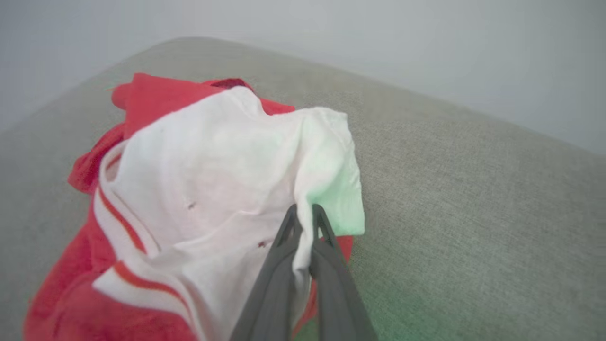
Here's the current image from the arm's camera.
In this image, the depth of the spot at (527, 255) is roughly 5.2 inches.
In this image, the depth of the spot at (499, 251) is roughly 5.3 inches.
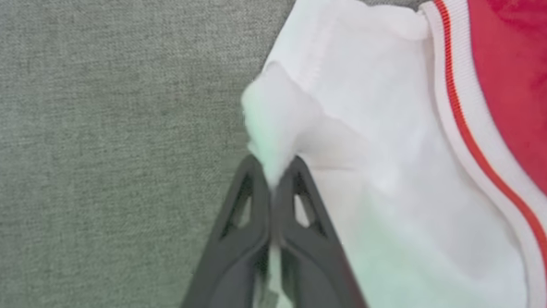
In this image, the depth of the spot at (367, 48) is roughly 5.9 inches.
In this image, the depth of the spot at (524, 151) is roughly 5.9 inches.
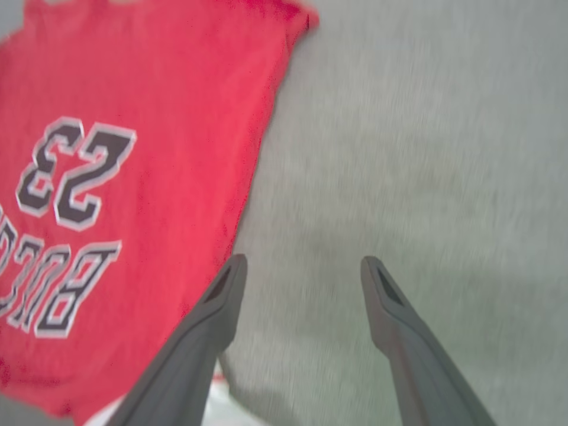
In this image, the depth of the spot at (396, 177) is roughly 6.8 inches.
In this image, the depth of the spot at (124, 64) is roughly 10.2 inches.
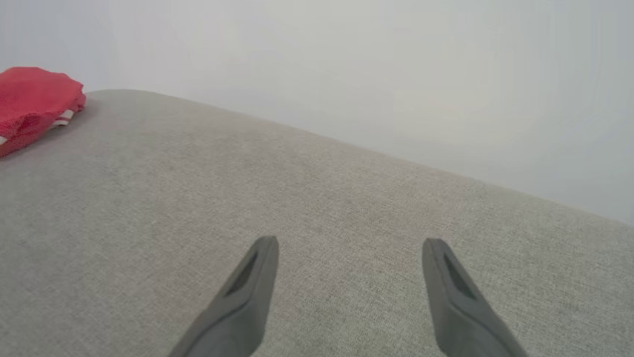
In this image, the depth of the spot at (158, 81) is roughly 27.9 inches.
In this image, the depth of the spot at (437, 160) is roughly 18.9 inches.
